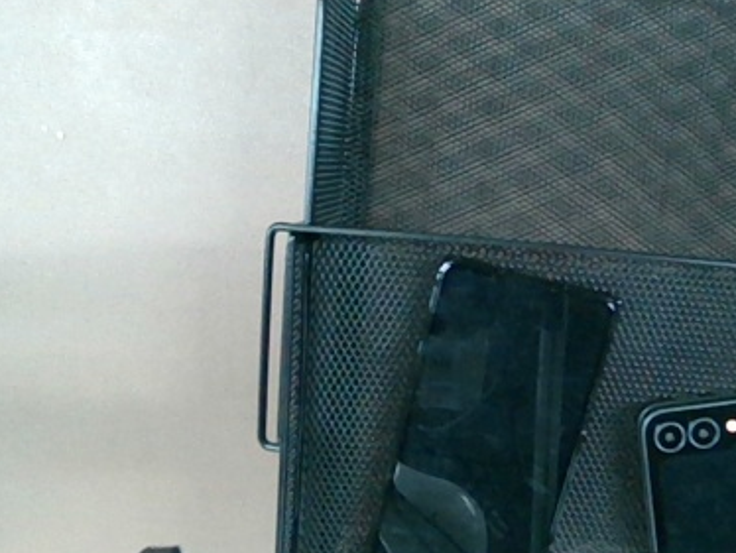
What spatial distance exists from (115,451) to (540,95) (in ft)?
1.029

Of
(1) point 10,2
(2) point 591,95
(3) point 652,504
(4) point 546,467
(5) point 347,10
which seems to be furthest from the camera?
(1) point 10,2

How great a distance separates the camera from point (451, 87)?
407 millimetres

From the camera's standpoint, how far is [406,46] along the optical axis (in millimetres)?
407

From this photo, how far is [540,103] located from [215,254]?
19.6 centimetres

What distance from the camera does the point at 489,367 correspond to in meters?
0.305

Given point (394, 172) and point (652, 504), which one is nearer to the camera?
point (652, 504)

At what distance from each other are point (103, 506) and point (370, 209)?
235mm

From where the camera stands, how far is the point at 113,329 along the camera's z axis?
0.448 meters

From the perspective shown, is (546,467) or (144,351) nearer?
(546,467)

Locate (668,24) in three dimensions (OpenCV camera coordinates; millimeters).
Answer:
(159, -134, 389)

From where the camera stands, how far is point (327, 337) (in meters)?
0.315

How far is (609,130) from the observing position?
1.312 feet

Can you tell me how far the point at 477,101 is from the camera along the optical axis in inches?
16.00

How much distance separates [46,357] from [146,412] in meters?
0.064

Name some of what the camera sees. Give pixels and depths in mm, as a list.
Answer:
- long slim black phone (490,449): 309 mm
- small squarish black phone (735,494): 280 mm

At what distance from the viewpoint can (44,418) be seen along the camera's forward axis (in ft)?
1.509

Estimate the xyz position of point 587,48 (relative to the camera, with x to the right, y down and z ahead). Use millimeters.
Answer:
(117, -121, 396)
